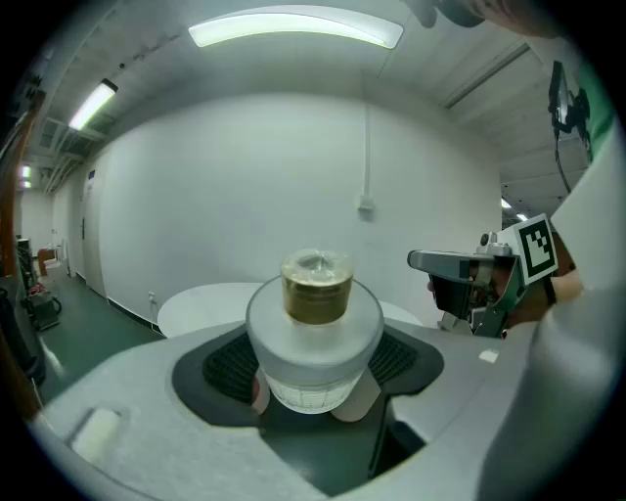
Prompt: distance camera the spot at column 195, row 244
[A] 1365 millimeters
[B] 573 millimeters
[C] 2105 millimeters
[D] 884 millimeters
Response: [D]

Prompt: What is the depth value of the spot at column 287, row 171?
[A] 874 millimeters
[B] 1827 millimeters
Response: [A]

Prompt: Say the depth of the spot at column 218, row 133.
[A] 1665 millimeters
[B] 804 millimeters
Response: [B]

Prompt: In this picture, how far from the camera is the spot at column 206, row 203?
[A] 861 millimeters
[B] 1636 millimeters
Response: [A]

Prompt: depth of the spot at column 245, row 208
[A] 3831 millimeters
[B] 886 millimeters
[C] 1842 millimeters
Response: [B]

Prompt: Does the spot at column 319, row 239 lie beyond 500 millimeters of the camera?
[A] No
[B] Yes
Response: [B]

